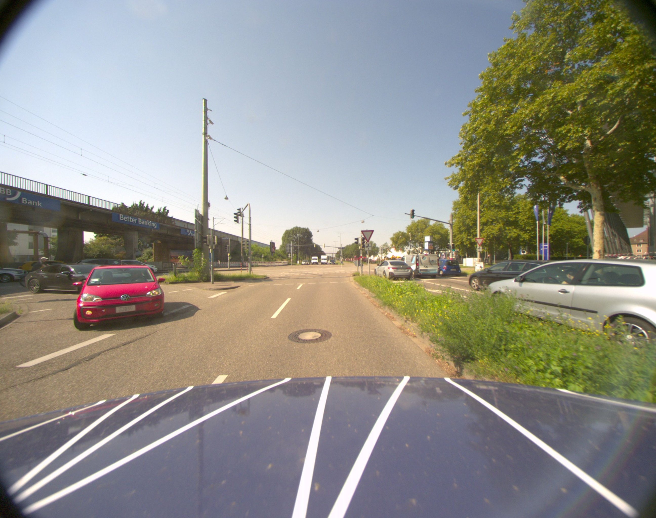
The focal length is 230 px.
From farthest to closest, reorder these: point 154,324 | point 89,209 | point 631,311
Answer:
point 89,209 > point 154,324 > point 631,311

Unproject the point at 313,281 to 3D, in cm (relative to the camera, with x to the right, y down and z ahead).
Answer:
(-118, 143, 1687)

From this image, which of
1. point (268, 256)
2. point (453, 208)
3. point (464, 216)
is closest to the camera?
point (464, 216)

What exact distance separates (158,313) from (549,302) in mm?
8879

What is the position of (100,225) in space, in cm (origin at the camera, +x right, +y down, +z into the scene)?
(-2504, -388, 2520)

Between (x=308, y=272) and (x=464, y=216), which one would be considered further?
(x=464, y=216)

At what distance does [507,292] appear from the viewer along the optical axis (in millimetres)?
5576

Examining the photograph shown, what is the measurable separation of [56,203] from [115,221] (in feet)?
17.3

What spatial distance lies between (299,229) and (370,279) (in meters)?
66.9

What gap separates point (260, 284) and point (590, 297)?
14193 millimetres

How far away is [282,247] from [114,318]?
72620mm

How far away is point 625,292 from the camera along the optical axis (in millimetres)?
4123

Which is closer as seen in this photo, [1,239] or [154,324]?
[154,324]

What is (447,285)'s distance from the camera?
14.0 meters

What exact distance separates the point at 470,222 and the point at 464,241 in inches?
232

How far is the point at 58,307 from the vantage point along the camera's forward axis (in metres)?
8.66

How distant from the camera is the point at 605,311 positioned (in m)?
3.67

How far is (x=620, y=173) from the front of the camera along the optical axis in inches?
550

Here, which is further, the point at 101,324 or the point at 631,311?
the point at 101,324

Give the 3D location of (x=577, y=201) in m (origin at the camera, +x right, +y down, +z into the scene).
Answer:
(16.85, -4.11, 15.66)

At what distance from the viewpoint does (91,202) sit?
21826 millimetres

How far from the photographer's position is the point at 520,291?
5243mm

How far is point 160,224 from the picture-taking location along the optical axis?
99.3 ft
